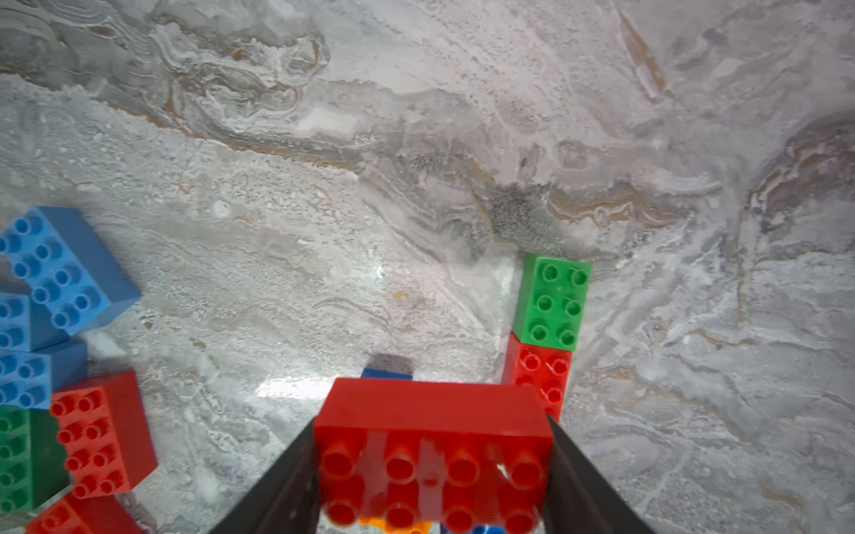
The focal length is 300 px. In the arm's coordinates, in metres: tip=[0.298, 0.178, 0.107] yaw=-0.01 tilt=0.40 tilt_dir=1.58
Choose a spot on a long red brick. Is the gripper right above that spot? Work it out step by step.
Long red brick: at (435, 462)
Spot straight below the gripper: (429, 432)
Error right in the picture ≈ 0.001 m
Error up in the picture ≈ 0.004 m
Picture right, in the arm's axes = (cos(yaw), sin(yaw)) = (cos(-0.01), sin(-0.01)) = (1.000, -0.010)
Picture up, in the arm's axes = (-sin(yaw), cos(yaw)) = (0.010, 1.000)
Move = error right × picture right + error up × picture up = 0.001 × (1.000, -0.010) + 0.004 × (0.010, 1.000) = (0.001, 0.004) m
Target = tip + move = (0.298, 0.178) + (0.001, 0.004) = (0.299, 0.182) m
Length of the move = √(0.001² + 0.004²) = 0.004 m
Lined up (within 0.02 m)? 0.004 < 0.02, so yes
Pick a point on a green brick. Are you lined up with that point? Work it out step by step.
Green brick: at (552, 303)
Spot straight below the gripper: (429, 432)
Error right in the picture ≈ 0.066 m
Error up in the picture ≈ 0.027 m
Picture right, in the arm's axes = (cos(yaw), sin(yaw)) = (cos(-0.01), sin(-0.01)) = (1.000, -0.010)
Picture up, in the arm's axes = (-sin(yaw), cos(yaw)) = (0.010, 1.000)
Move = error right × picture right + error up × picture up = 0.066 × (1.000, -0.010) + 0.027 × (0.010, 1.000) = (0.066, 0.026) m
Target = tip + move = (0.298, 0.178) + (0.066, 0.026) = (0.364, 0.204) m
Length of the move = √(0.066² + 0.026²) = 0.071 m
Lined up (within 0.02 m)? 0.071 ≥ 0.02, so no
